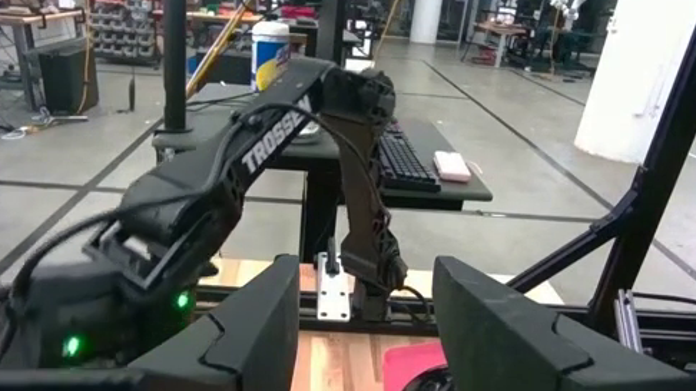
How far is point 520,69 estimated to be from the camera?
6.150m

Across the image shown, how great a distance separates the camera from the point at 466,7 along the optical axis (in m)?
5.709

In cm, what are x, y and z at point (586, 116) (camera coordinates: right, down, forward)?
(199.8, -66.2, 396.8)

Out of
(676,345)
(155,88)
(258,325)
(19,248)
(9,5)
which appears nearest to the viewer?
(258,325)

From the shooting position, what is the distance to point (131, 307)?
0.292m

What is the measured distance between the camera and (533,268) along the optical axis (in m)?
0.691

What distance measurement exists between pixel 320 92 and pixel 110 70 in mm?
5539

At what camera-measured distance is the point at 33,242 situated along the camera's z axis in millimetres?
2206

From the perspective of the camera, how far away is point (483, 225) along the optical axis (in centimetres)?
278.9

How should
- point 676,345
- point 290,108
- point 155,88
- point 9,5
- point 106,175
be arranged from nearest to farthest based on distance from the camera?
point 290,108
point 676,345
point 106,175
point 9,5
point 155,88

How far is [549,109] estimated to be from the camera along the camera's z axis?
5.274 metres

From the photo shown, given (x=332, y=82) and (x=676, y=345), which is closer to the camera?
(x=332, y=82)

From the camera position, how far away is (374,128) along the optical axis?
20.29 inches

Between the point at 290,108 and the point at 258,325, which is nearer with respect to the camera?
the point at 258,325

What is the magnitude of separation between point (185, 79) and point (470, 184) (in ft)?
2.299

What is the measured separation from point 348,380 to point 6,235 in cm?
237.1

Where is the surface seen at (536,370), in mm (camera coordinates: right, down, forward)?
(26, 24, 64)

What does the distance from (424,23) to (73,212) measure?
4.618 meters

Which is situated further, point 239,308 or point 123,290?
point 123,290

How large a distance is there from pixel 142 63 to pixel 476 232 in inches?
174.40

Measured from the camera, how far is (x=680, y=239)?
9.487ft

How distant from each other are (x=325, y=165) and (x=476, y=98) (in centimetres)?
479.0

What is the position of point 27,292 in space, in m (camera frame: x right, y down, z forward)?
(-0.192, 0.059, 0.267)
